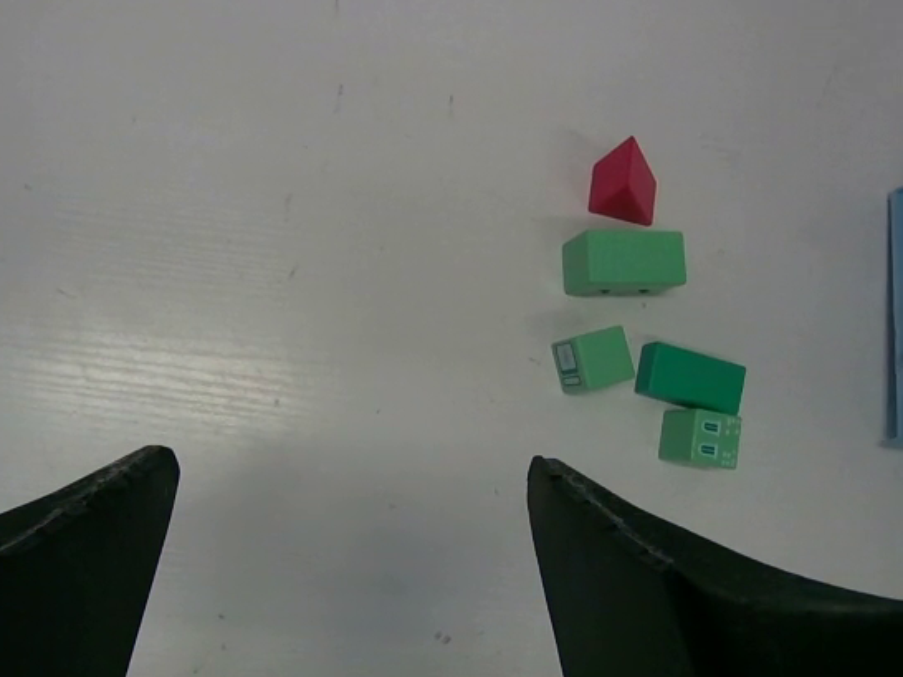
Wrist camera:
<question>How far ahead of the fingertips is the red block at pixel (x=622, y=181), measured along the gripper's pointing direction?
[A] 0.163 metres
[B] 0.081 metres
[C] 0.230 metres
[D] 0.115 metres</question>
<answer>C</answer>
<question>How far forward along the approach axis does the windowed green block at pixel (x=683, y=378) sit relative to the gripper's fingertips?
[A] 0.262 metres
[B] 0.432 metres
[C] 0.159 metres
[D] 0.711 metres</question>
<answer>C</answer>
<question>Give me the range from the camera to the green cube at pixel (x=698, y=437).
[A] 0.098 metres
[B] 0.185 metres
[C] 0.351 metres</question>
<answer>C</answer>
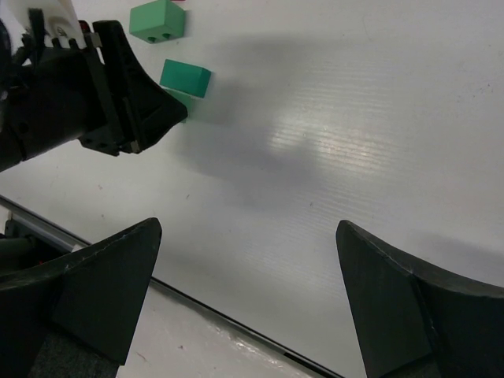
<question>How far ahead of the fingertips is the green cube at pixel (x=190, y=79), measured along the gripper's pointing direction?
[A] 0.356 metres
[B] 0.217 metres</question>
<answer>B</answer>
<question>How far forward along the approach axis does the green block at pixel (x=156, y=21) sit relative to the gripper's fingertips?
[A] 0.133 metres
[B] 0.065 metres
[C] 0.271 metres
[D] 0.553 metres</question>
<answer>C</answer>
